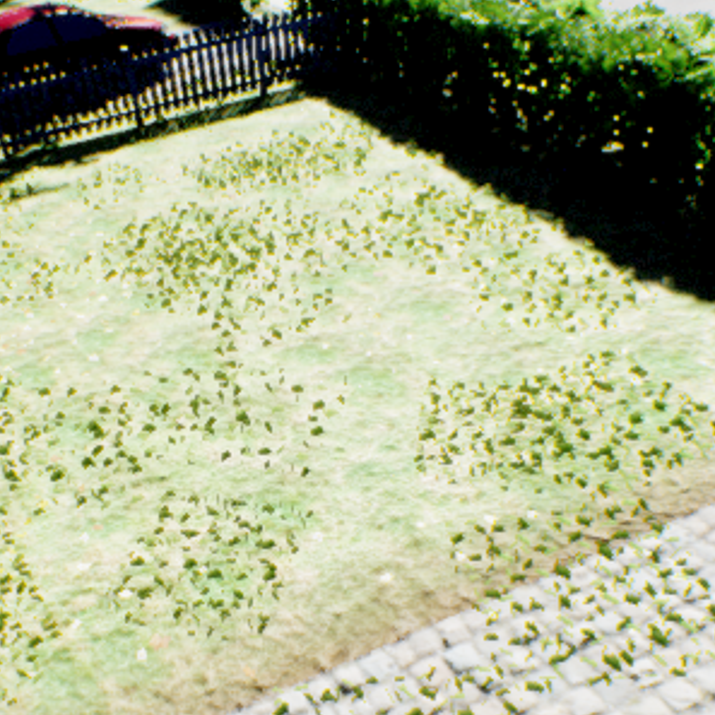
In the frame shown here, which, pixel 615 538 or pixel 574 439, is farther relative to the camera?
pixel 574 439

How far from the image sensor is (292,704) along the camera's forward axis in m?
4.79

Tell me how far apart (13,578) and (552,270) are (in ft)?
22.0

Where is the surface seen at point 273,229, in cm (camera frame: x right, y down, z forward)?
(-120, -166, 1067)

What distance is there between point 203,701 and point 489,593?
2.16 m

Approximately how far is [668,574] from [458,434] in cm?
207

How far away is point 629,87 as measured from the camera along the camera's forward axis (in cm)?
1016

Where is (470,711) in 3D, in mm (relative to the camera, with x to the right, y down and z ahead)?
(693, 2218, 4693)

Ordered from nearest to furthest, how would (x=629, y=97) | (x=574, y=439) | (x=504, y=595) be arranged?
1. (x=504, y=595)
2. (x=574, y=439)
3. (x=629, y=97)

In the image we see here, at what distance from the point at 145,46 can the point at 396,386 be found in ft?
31.4

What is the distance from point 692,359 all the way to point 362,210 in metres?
4.85

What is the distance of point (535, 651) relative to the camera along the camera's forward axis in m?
5.15

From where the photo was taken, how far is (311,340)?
330 inches

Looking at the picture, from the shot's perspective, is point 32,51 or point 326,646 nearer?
point 326,646

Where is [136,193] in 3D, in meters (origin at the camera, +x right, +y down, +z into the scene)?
(-3.48, -2.48, 12.01)

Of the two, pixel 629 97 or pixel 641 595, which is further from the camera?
pixel 629 97

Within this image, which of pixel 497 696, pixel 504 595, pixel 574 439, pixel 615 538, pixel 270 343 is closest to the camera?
pixel 497 696

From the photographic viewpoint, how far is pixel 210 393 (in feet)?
25.1

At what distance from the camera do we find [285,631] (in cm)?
526

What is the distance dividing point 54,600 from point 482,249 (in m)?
6.58

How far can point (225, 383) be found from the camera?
7.72m

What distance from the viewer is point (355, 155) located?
12628mm

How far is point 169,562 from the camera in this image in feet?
19.1
